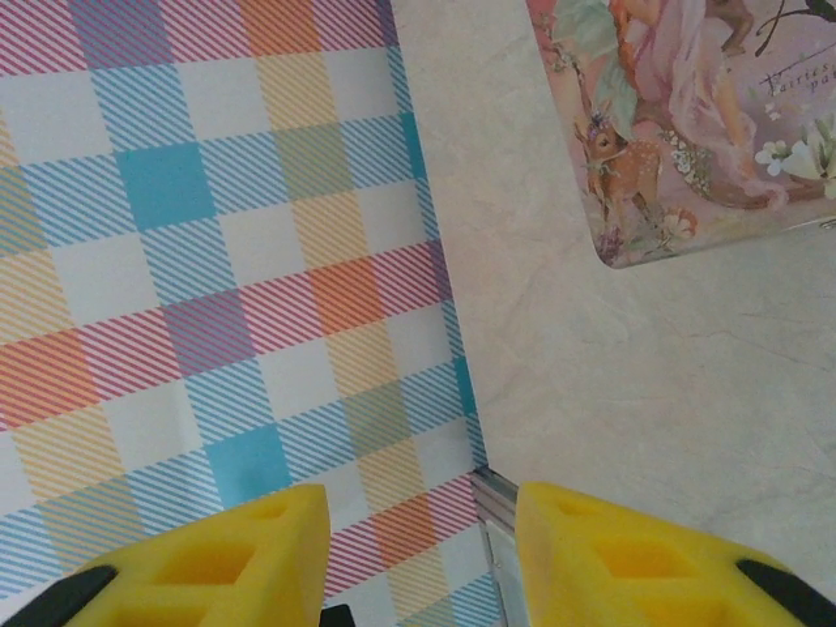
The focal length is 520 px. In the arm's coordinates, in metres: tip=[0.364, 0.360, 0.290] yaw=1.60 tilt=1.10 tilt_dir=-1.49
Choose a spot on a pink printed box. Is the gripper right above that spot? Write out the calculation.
Pink printed box: pixel (698, 103)
Where the gripper would land: right of the image
Error right in the image: about -0.101 m
Error up in the image: about 0.047 m
Image right, in the arm's axes = (cos(yaw), sin(yaw)) = (cos(1.60), sin(1.60)) = (-0.029, 1.000)
Image up, in the arm's axes = (-sin(yaw), cos(yaw)) = (-1.000, -0.029)
Move = error right * image right + error up * image up = -0.101 * (-0.029, 1.000) + 0.047 * (-1.000, -0.029) = (-0.044, -0.102) m
New position = tip + move = (0.364, 0.360) + (-0.044, -0.102) = (0.320, 0.258) m
Length of the move = sqrt((-0.044)^2 + (-0.102)^2) = 0.111 m
Lined up (within 0.02 m)? 0.111 >= 0.02, so no
